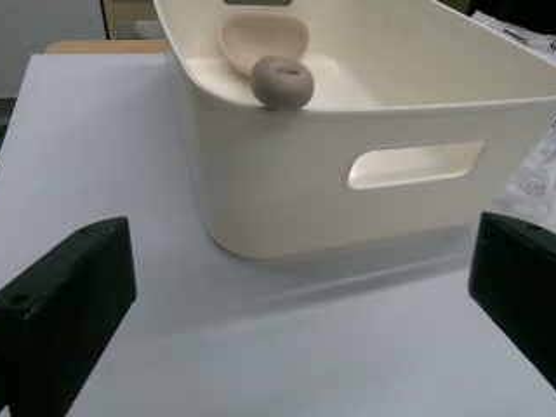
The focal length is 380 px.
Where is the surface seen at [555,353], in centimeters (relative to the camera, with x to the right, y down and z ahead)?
(5.4, 2.8, 7.5)

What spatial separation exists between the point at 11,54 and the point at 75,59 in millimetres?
1126

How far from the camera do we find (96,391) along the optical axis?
5.68 inches

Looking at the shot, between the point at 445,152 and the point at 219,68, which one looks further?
the point at 219,68

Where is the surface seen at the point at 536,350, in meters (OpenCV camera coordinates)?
(0.053, 0.029, 0.080)

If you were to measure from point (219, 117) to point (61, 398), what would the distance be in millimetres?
102

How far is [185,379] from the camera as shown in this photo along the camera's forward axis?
15.3 centimetres

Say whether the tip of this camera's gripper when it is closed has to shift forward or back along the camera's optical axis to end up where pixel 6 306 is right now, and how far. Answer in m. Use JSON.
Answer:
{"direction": "back", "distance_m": 0.057}

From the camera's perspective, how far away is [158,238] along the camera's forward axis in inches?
8.07

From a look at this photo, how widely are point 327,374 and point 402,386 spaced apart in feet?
0.106

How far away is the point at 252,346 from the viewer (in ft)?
0.548

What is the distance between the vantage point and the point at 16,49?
3.853ft

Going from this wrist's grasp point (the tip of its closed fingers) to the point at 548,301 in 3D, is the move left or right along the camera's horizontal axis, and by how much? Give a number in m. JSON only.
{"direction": "right", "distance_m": 0.048}

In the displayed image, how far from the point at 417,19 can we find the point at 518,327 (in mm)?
285

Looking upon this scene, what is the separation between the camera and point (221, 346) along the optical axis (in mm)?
165

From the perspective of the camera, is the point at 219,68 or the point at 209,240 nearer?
the point at 209,240

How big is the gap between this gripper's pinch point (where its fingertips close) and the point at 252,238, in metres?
0.076

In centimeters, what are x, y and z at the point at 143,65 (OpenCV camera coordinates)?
(-13.0, -13.8, 35.8)

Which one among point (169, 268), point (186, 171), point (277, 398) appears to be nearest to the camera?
point (277, 398)

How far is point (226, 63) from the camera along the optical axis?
373 millimetres

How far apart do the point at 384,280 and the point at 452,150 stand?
0.129 meters

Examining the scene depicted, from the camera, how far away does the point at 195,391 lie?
149 millimetres

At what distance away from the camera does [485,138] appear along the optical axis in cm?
17.6

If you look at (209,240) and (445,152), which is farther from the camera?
(445,152)

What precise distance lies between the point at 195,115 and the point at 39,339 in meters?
0.113

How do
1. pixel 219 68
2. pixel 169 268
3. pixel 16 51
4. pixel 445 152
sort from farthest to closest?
pixel 16 51 → pixel 219 68 → pixel 445 152 → pixel 169 268

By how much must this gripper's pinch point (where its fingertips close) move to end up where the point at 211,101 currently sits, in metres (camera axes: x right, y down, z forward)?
(-0.030, -0.047, 0.023)
